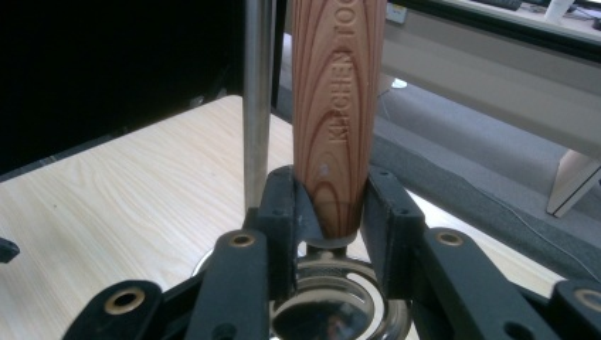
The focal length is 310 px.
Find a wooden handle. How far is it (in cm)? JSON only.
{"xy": [339, 106], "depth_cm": 8.5}
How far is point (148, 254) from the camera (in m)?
0.369
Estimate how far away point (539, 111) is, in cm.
131.3
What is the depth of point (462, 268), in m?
0.061
